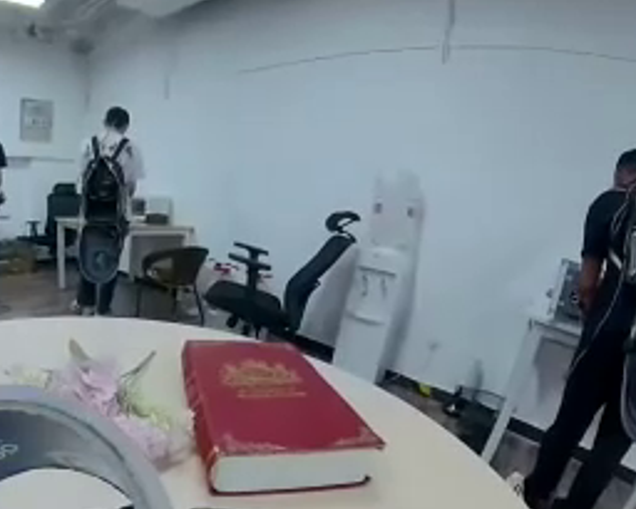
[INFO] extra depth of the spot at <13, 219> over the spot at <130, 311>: 0.79 m
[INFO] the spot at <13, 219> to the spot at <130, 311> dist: 2.51 m
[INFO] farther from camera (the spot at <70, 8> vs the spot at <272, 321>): The spot at <70, 8>
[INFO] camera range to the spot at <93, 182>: 2.35 m
